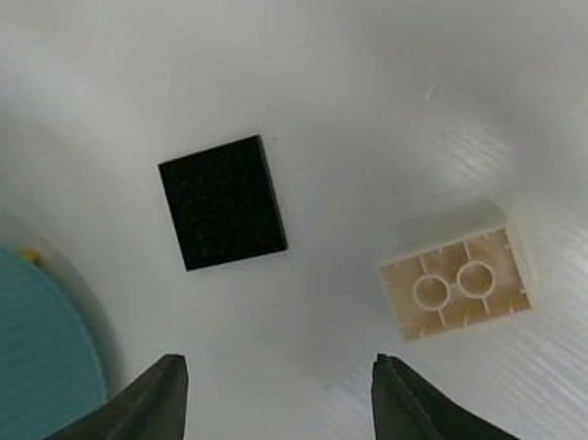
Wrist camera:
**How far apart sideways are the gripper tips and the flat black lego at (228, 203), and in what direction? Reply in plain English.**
The lateral offset of the flat black lego at (228, 203) from the gripper fingertips is 22 mm to the left.

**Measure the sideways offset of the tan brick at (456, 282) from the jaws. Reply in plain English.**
The left-right offset of the tan brick at (456, 282) with respect to the end effector is 62 mm to the right.

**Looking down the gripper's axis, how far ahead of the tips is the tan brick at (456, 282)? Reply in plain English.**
The gripper's remaining advance to be level with the tan brick at (456, 282) is 59 mm.

